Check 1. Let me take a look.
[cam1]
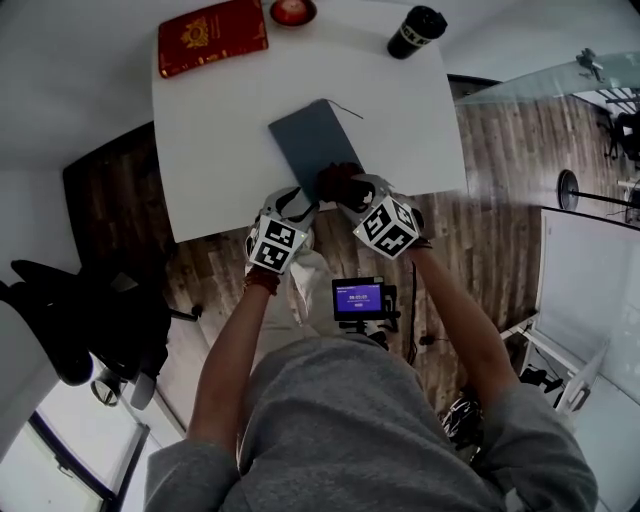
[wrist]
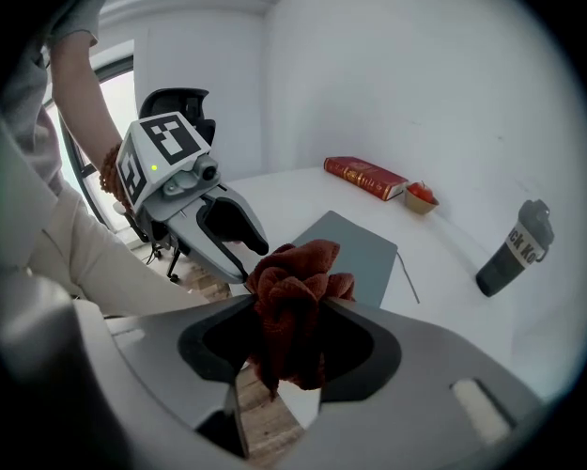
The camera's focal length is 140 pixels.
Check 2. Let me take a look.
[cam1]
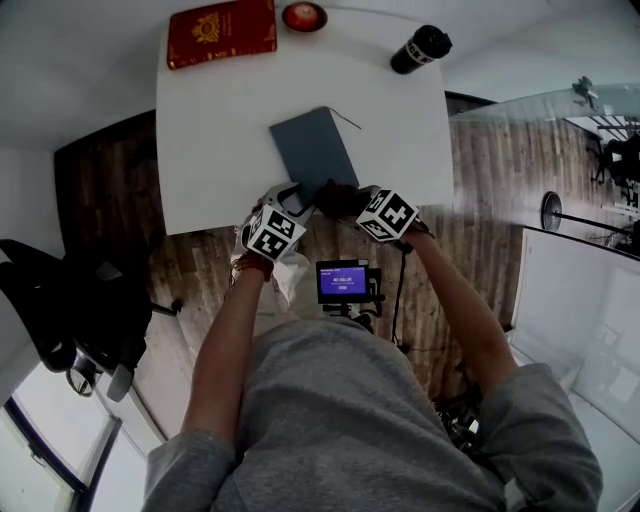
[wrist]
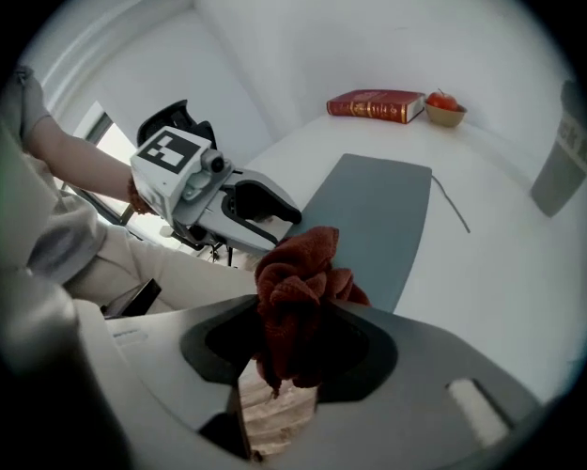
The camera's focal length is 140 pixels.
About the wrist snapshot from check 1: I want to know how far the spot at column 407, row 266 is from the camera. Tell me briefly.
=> The spot at column 407, row 266 sits about 8.2 inches away.
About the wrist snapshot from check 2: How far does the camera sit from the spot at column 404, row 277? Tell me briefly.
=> Roughly 4.4 inches.
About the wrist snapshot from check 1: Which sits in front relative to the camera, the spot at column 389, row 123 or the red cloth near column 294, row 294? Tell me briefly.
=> It's the red cloth near column 294, row 294.
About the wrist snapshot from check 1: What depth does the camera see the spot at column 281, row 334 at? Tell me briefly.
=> The spot at column 281, row 334 sits about 2.7 inches away.
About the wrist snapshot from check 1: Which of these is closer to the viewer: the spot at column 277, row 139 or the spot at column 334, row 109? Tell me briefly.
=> The spot at column 334, row 109 is in front.
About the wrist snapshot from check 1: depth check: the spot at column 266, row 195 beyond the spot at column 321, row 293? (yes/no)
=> yes
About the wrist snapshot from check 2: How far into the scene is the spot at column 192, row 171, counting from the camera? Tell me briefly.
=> Close to 4.9 inches.
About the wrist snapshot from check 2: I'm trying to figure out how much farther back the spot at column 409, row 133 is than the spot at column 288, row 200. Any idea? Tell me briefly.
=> About 1.5 inches further away.
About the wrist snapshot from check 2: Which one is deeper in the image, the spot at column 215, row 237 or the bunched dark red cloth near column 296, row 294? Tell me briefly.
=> The spot at column 215, row 237, by depth.
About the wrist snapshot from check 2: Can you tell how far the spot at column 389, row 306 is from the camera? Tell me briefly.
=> Roughly 4.2 inches from the viewpoint.
